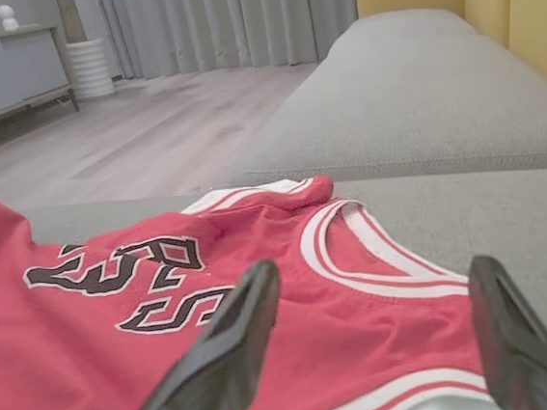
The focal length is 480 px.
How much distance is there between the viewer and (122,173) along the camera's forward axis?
190.4 centimetres

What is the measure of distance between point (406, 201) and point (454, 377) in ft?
0.723

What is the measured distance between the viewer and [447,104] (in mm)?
689

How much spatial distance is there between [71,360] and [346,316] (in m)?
0.145

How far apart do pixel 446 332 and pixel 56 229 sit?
15.19 inches

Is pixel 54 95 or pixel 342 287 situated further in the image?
pixel 54 95

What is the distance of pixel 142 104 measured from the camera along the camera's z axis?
10.109ft

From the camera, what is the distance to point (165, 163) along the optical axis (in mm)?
1909

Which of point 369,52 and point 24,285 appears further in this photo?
point 369,52

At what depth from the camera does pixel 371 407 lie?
0.636ft

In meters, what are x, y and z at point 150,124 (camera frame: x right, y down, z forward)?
(-0.593, -0.394, 2.556)

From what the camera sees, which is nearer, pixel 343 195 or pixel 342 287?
pixel 342 287

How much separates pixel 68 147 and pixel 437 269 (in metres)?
2.361

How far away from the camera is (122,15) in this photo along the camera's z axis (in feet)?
12.819

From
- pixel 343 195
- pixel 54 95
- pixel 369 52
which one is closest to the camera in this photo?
pixel 343 195

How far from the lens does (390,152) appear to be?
620 millimetres

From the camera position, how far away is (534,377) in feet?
0.217

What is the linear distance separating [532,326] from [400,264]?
0.709 feet

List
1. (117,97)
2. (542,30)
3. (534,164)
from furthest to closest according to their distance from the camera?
1. (117,97)
2. (542,30)
3. (534,164)

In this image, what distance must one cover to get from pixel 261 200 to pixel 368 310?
0.458 ft

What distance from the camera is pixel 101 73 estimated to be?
11.160 ft

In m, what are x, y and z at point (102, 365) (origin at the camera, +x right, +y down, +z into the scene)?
(-0.086, 0.082, 0.257)

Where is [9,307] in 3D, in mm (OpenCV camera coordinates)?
(-169, 67, 339)
